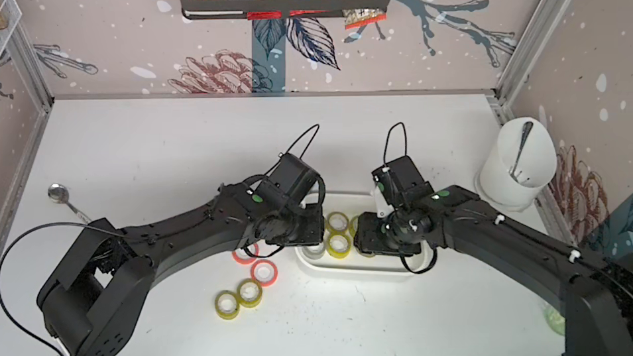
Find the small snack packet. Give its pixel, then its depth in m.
(351, 18), 0.912 m
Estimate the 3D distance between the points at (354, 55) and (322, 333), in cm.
67.1
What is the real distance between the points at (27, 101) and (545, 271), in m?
1.158
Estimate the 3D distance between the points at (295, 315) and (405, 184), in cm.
33.4
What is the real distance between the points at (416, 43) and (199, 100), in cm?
56.4
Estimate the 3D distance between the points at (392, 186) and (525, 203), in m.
0.448
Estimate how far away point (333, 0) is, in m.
0.923
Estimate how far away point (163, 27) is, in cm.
112.2
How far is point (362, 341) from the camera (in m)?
0.848
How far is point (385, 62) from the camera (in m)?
1.216
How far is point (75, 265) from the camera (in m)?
0.496
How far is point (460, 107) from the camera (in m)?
1.210
